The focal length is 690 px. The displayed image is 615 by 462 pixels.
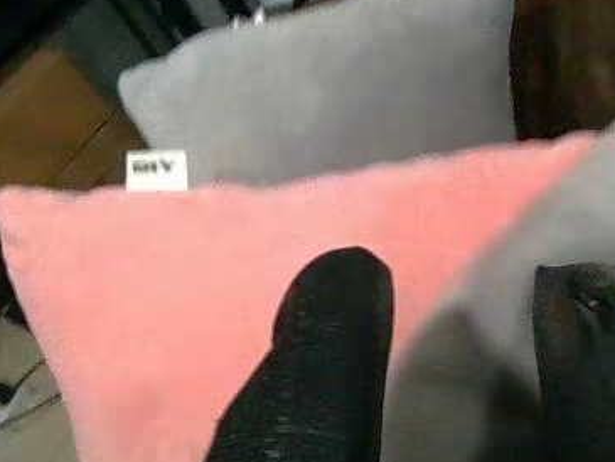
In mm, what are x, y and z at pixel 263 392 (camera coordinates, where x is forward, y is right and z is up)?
(69, -4, -16)

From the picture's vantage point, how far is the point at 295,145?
0.44 m

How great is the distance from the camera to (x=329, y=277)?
8.7 centimetres

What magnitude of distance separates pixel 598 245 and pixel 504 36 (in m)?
0.37

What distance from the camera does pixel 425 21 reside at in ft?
1.39

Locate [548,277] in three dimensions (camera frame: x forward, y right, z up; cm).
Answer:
(8.9, 3.2, -0.6)

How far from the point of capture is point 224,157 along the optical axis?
18.38 inches

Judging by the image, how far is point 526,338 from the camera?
0.341 feet

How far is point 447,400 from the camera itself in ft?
0.36

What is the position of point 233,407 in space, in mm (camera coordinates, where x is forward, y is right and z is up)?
(70, -7, -18)

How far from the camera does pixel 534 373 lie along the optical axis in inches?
3.90

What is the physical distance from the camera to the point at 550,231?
111 millimetres

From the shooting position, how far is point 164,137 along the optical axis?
0.50 m
